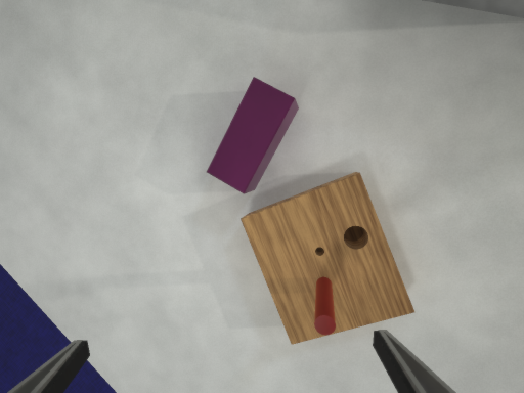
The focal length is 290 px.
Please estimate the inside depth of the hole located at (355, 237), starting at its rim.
1.7 centimetres

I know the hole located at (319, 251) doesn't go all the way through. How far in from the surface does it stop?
0.7 centimetres

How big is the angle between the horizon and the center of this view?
77°

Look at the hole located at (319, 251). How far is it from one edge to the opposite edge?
0.5 centimetres

